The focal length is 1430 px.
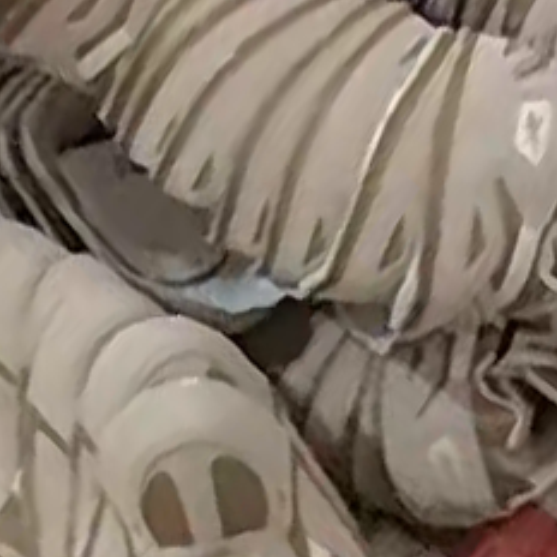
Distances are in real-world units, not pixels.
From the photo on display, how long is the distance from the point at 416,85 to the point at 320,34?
2.55 inches

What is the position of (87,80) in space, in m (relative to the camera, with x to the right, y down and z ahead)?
(-0.109, -0.113, 0.849)

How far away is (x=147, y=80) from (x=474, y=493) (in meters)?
0.30

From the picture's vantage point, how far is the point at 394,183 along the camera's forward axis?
727 millimetres

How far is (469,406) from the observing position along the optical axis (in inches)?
31.96

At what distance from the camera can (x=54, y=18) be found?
33.11 inches

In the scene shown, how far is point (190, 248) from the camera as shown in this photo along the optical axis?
94.1 cm

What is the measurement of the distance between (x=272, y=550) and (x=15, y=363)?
0.19m

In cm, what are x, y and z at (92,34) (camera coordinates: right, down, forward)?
(-10.4, -13.6, 83.5)

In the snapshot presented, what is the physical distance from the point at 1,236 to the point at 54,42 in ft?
0.38

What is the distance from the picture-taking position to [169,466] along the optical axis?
0.70 m

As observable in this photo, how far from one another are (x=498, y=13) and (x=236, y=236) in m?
0.23

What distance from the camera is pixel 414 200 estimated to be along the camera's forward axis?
0.72 metres

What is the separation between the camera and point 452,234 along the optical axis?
2.340 ft

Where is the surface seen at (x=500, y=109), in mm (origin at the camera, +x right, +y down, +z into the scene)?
(110, -84, 710)

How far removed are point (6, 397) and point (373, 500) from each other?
0.23 m

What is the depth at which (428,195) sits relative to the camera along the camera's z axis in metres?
0.71

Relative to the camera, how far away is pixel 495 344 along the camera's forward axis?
81.9cm
